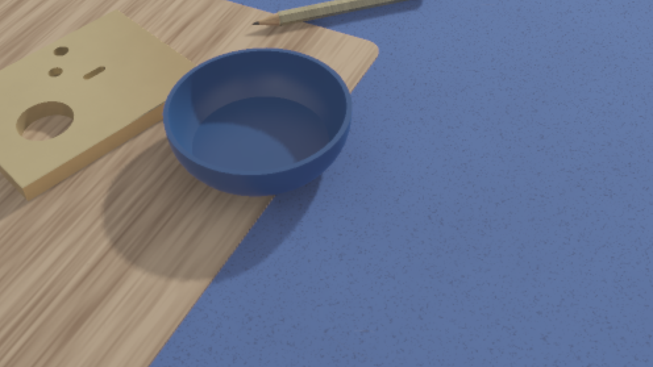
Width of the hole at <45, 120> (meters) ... 0.033
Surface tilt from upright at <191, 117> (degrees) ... 34
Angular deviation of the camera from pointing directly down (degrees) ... 43
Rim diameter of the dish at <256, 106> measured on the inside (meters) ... 0.093
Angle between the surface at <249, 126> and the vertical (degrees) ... 90
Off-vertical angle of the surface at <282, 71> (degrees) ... 16
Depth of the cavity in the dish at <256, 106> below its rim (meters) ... 0.026
